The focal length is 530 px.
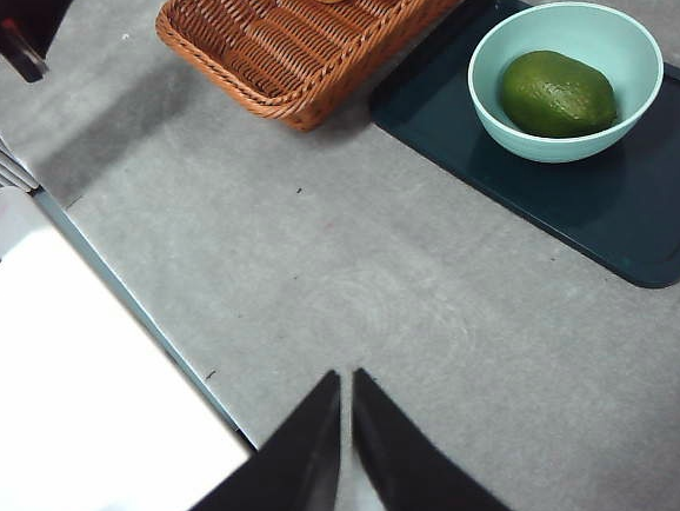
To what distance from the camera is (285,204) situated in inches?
16.84

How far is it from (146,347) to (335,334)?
146 millimetres

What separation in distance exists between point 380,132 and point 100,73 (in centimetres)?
31.4

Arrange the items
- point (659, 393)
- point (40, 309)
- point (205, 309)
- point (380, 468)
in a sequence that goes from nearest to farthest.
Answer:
1. point (380, 468)
2. point (659, 393)
3. point (205, 309)
4. point (40, 309)

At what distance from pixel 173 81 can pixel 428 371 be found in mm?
374

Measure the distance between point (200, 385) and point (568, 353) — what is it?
252 millimetres

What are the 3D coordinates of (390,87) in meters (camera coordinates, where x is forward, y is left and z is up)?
(0.451, -0.042, 0.142)

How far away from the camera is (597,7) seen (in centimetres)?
36.5

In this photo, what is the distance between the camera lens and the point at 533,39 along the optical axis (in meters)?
0.390

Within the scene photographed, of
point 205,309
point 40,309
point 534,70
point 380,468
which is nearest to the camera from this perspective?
point 380,468

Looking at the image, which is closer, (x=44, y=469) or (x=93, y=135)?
(x=44, y=469)

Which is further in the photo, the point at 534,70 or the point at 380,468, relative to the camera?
the point at 534,70

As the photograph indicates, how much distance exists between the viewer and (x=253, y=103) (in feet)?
1.313

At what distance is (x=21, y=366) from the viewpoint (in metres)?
0.416

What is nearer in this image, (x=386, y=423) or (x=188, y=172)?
(x=386, y=423)

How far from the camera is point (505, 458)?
12.29 inches

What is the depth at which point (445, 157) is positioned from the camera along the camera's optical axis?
407 millimetres

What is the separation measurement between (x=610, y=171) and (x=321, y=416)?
0.347m

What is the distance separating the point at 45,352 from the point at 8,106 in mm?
300

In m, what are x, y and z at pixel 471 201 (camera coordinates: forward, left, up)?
(0.391, -0.097, 0.040)

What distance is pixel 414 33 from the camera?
0.459 meters

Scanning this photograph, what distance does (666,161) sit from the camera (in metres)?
0.365

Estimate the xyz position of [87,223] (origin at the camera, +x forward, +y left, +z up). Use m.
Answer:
(0.468, 0.221, 0.028)
